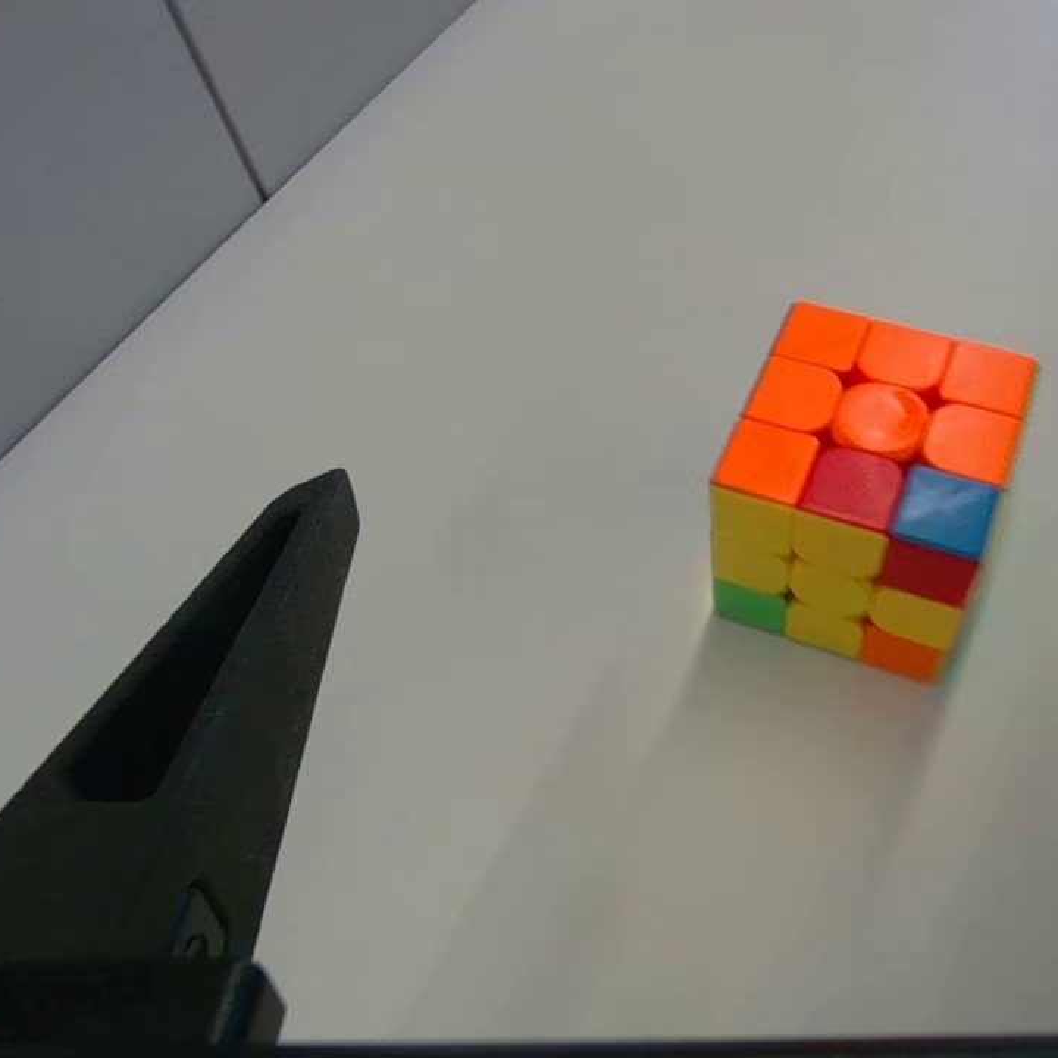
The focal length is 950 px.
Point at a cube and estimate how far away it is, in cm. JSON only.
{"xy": [873, 487], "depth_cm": 18.9}
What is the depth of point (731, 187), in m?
0.335
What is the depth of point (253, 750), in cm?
8.4
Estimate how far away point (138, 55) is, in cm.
28.6
